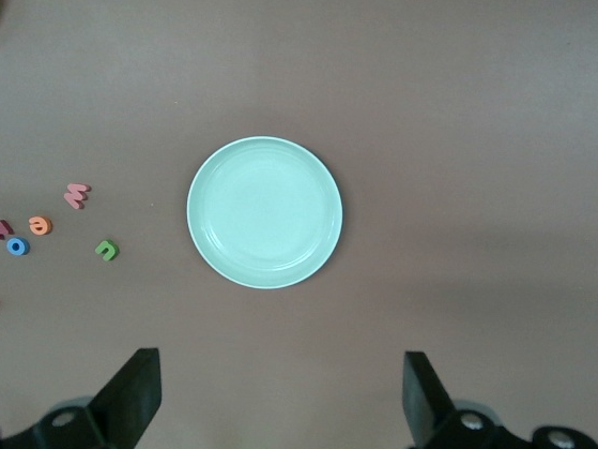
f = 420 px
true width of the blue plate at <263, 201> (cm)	19.7
